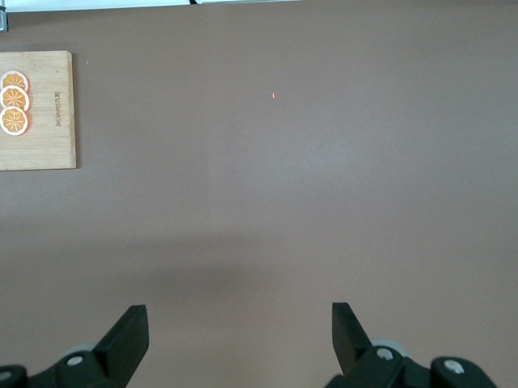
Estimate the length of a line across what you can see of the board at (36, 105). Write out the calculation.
Real span ≈ 23.6 cm
Edge pixels: (35, 52), (38, 169)
Apparent span = sqrt((38 - 35)^2 + (169 - 52)^2) = 117 px
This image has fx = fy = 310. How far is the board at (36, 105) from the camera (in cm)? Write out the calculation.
Depth = focal length * real span / apparent span = 310 * 23.6 / 117 = 62.5 cm
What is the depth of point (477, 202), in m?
0.626
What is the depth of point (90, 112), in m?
0.643
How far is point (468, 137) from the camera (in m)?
0.624
